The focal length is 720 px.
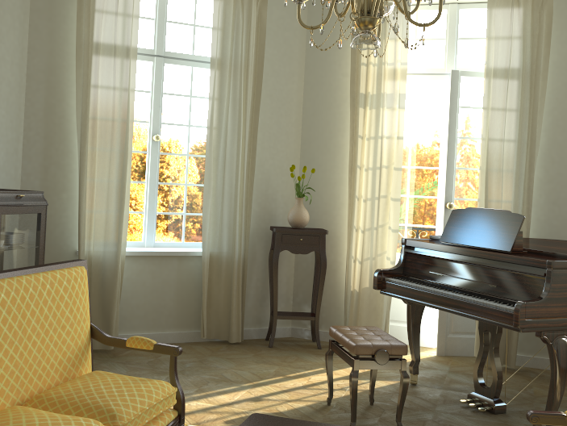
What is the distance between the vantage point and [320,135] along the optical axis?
7151 millimetres

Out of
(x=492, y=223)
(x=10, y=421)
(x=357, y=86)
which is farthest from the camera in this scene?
(x=357, y=86)

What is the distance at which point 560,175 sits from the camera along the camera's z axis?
21.3ft

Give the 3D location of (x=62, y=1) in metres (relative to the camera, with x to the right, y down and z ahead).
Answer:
(-1.91, -1.83, 6.04)

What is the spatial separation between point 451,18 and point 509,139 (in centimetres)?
142

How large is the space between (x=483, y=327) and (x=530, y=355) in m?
1.62

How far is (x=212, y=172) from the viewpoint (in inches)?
260

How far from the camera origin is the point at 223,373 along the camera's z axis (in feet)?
18.9

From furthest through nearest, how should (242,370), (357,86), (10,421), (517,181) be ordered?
1. (357,86)
2. (517,181)
3. (242,370)
4. (10,421)

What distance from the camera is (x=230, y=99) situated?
665 centimetres

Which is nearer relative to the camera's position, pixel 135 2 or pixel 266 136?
pixel 135 2

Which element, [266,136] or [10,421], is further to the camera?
[266,136]

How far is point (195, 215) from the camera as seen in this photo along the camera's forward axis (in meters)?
7.07

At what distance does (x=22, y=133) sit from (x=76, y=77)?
66 cm

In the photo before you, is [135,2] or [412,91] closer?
[135,2]

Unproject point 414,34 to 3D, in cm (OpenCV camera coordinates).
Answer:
(132, -179, 716)

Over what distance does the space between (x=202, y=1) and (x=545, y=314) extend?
4413 mm

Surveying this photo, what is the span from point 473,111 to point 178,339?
11.5 ft

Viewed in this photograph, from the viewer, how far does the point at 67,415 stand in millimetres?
3013

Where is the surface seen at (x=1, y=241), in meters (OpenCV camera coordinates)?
(-1.99, 0.20, 4.99)

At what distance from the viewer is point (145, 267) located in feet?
21.5

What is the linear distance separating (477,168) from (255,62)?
2.33 meters

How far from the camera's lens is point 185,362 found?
6024mm
